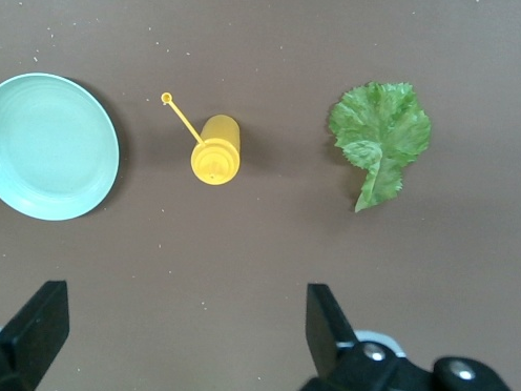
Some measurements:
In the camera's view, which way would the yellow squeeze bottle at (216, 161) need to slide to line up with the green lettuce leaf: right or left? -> right
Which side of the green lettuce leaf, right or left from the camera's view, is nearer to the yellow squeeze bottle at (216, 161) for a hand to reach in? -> left
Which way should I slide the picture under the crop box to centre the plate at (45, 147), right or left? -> right
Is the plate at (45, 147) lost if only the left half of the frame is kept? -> no
